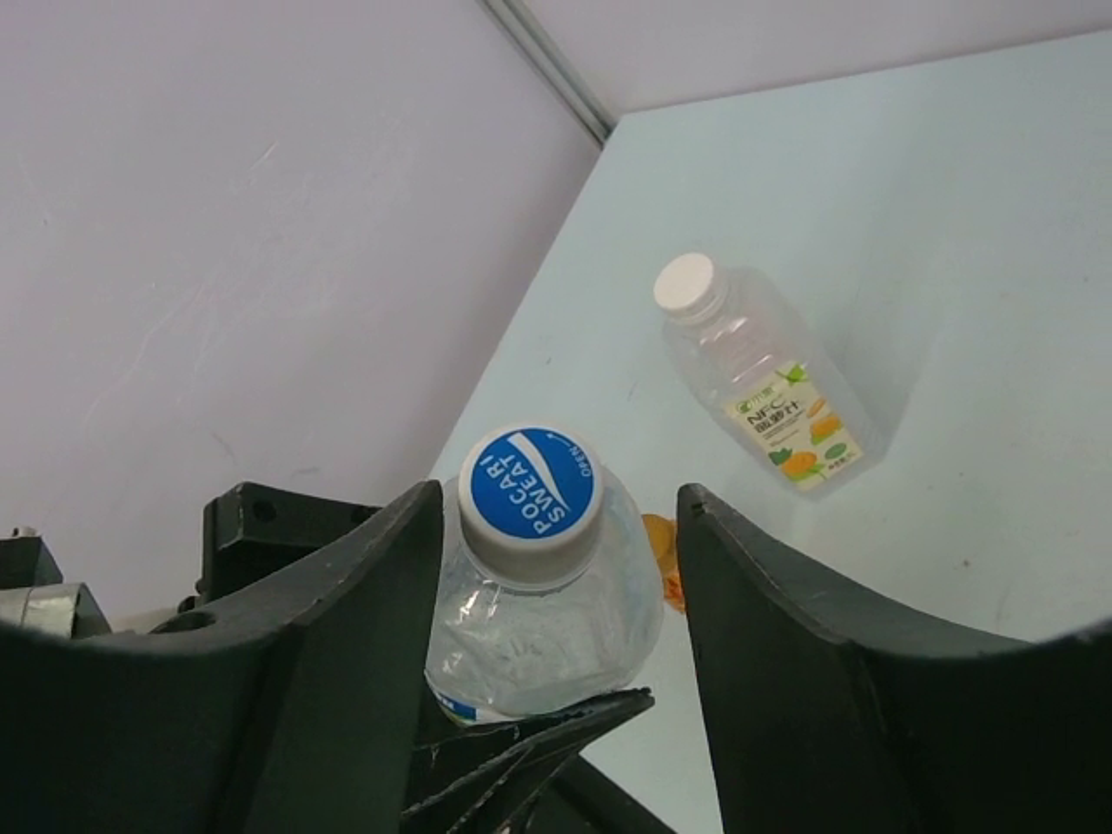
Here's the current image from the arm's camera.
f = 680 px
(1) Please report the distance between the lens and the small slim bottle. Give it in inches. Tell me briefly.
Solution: Somewhere near 16.1 inches.
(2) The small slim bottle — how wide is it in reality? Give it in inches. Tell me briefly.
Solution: 3.0 inches
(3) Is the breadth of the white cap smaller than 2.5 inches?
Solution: yes
